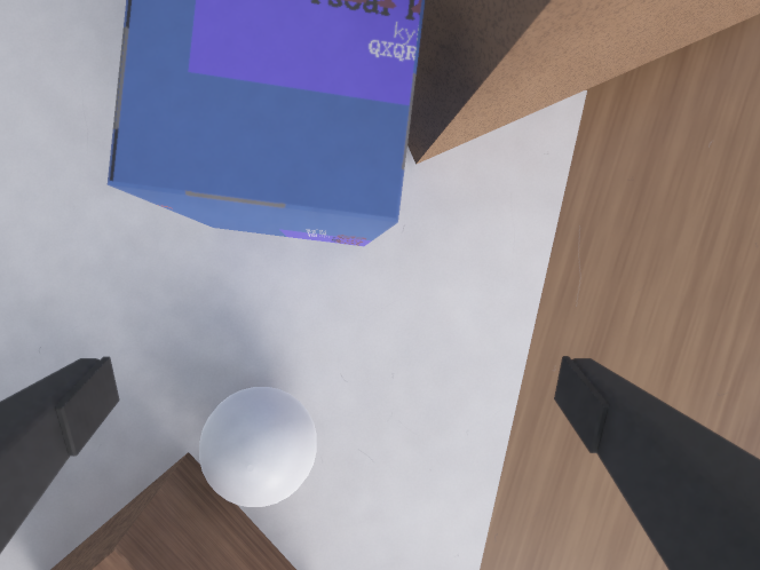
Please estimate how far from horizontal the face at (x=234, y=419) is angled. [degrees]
48 deg
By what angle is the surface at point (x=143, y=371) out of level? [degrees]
0 deg
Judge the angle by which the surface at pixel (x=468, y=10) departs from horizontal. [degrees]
90 deg
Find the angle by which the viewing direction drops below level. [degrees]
83 deg
